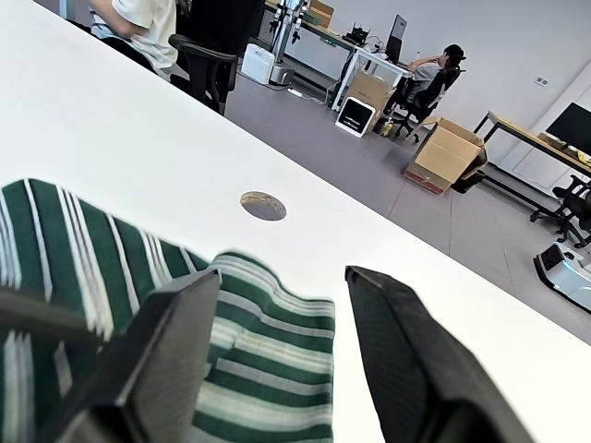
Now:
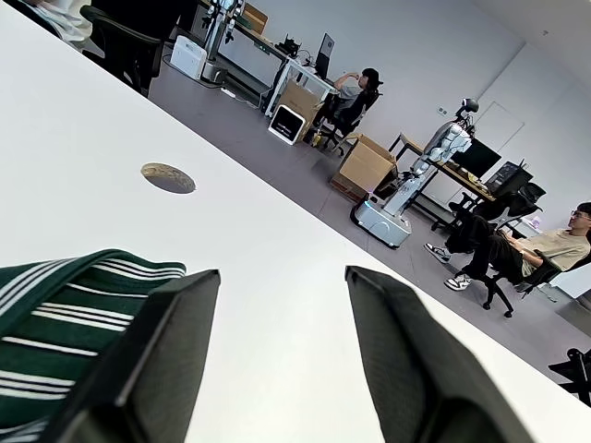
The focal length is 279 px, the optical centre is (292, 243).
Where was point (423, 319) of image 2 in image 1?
on the gripper
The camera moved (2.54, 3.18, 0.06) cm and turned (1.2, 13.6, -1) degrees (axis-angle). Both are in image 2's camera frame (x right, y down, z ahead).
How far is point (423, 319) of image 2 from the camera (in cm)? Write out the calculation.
Match in image 1: it moves with the camera, so can't triangulate
Estimated depth ≈ 6.4 cm
